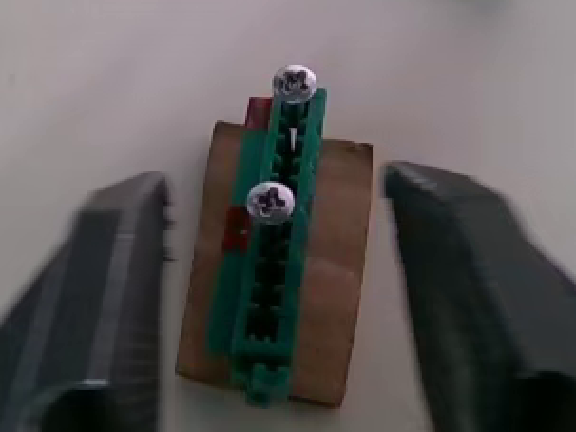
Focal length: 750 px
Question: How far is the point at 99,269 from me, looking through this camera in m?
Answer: 0.076 m.

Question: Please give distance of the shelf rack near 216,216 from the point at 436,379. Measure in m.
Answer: Not in the image.

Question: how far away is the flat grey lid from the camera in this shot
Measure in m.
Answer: No flat grey lid in view.

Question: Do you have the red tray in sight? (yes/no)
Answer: No.

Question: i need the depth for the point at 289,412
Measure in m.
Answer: 0.109 m.

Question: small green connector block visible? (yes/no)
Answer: Yes.

